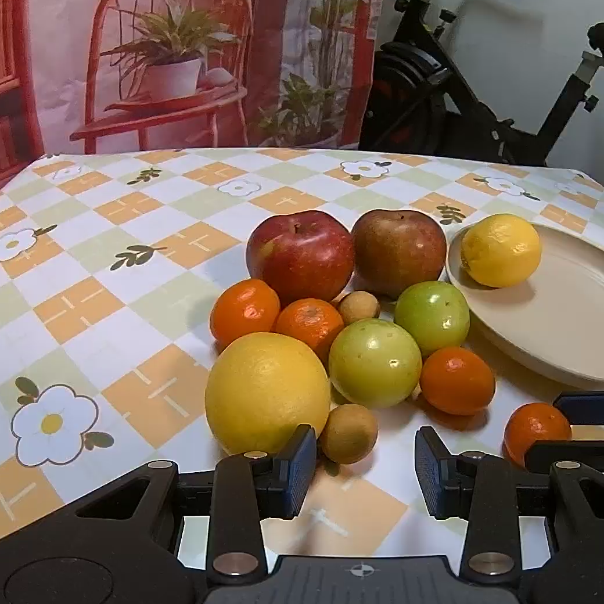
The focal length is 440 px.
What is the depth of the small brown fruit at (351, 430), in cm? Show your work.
True size ≈ 3.0 cm
Endpoints: (338, 464), (362, 405)
Apparent size = √((362 − 338)² + (464 − 405)²) = 64 px
Depth = focal length × true size ÷ apparent size = 440 × 3.0 ÷ 64 = 20.6 cm
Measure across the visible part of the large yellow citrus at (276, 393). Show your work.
True size ≈ 5.5 cm
Endpoints: (204, 393), (331, 393)
Apparent size = 331 − 204 = 127 px
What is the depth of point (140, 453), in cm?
19.1
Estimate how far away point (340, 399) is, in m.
0.230
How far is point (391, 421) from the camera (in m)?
0.230
